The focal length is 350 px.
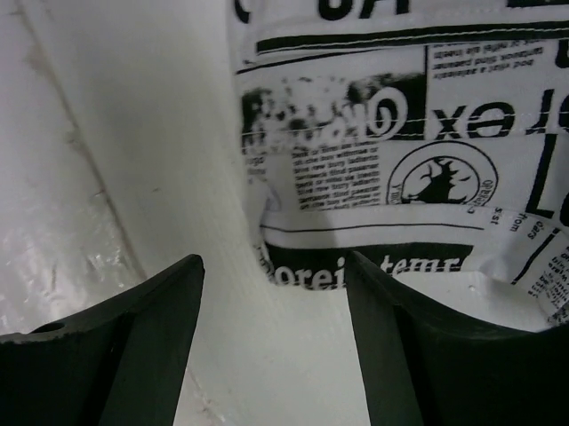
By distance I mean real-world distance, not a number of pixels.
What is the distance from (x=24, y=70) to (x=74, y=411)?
0.19 m

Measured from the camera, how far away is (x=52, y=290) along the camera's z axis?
215 millimetres

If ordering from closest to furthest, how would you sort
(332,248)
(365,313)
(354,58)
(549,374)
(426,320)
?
1. (549,374)
2. (426,320)
3. (365,313)
4. (354,58)
5. (332,248)

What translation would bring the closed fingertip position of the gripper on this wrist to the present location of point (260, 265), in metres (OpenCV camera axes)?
(-0.009, 0.009, 0.046)

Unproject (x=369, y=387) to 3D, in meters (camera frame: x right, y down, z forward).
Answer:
(0.026, 0.054, 0.110)

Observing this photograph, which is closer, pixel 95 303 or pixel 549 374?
pixel 549 374

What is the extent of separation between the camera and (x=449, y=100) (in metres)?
0.14

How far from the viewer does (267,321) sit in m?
0.20

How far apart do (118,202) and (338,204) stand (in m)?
0.12

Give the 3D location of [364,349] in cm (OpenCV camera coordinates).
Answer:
(2.6, 4.5, 11.8)

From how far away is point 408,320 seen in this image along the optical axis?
78 millimetres

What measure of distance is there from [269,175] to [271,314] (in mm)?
84

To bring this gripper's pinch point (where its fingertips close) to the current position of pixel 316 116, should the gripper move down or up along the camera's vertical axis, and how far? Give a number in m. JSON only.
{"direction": "up", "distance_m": 0.062}

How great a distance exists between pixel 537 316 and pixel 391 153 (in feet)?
0.39

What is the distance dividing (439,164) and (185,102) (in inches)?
4.91

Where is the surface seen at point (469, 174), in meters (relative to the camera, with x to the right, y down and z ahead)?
(0.080, -0.018, 0.152)

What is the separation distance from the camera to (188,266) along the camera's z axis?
12.7 centimetres

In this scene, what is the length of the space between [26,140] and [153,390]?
6.64 inches

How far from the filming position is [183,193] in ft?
0.62

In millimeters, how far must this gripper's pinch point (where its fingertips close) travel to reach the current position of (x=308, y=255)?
29

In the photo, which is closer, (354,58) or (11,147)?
(354,58)

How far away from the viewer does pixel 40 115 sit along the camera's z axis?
186 mm

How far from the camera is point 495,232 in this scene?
0.536ft

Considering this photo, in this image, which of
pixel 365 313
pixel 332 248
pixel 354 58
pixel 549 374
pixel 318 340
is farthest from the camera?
pixel 318 340

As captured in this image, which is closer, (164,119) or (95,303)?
(164,119)

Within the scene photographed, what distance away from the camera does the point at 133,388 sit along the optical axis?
0.270 ft

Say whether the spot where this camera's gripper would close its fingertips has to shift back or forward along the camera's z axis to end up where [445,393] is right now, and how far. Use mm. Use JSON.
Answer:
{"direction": "back", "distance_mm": 90}
